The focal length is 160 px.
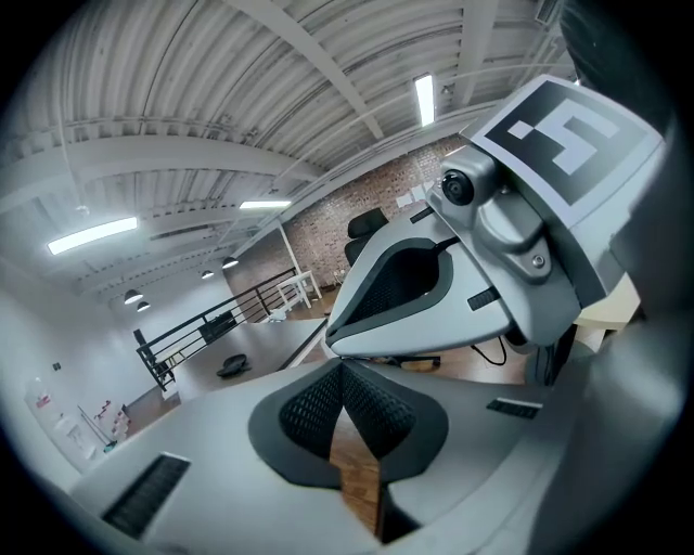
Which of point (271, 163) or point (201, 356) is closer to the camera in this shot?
point (201, 356)

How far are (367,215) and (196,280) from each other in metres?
7.19

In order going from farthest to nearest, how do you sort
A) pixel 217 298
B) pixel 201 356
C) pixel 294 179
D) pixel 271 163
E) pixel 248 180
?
pixel 217 298 → pixel 294 179 → pixel 248 180 → pixel 271 163 → pixel 201 356

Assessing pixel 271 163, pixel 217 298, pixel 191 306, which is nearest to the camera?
pixel 271 163

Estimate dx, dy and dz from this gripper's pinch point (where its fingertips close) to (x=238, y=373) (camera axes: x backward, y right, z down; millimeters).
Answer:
(-529, -509, 443)

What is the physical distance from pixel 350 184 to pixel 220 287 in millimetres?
6537

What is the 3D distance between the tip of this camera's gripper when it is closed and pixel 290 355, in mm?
701

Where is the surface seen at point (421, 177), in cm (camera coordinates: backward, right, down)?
(-295.5, 167.9, -198.5)

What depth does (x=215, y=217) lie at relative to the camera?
3.08m

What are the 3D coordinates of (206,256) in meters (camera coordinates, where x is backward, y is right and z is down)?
(-5.221, -5.170, -0.579)

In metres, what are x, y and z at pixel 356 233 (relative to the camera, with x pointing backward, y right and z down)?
(-1.333, 0.123, -0.316)

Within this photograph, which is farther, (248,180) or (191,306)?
(191,306)

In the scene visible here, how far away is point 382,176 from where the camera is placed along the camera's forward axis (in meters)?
3.29

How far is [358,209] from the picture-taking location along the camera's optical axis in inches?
149.37

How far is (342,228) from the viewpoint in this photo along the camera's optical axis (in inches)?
162.70

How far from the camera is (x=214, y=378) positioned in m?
0.63

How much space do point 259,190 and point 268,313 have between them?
9.886 ft

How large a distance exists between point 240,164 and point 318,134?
1.48 metres

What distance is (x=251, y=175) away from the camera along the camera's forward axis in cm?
266.7

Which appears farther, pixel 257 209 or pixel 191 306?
pixel 191 306

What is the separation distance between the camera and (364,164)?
330.7 cm

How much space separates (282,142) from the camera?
2209mm

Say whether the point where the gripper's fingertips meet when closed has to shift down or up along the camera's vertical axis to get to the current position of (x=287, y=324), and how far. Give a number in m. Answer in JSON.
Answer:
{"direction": "down", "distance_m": 0.310}

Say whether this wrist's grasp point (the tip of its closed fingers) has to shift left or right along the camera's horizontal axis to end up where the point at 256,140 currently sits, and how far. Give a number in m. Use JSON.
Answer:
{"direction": "left", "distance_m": 1.277}

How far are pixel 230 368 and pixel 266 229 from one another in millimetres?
5235

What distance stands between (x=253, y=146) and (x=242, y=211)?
6.976 feet

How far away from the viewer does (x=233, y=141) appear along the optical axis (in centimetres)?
167.1
